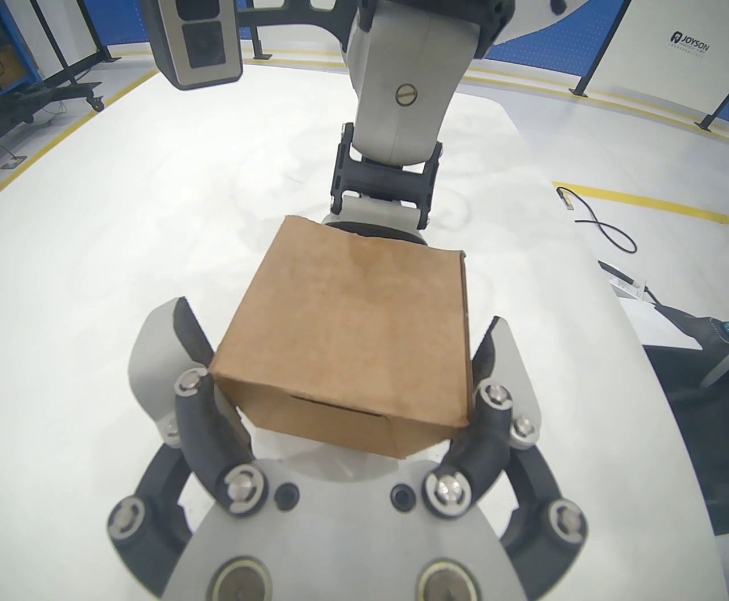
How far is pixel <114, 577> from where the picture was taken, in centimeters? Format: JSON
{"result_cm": 10.3}

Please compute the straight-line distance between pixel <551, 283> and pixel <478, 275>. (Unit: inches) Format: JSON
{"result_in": 2.6}

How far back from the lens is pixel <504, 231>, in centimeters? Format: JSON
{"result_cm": 25.7}

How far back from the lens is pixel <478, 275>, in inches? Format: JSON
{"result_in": 8.7}

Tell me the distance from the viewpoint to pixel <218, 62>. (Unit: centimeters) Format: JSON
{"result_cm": 11.6}

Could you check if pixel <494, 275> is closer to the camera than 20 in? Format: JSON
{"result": true}

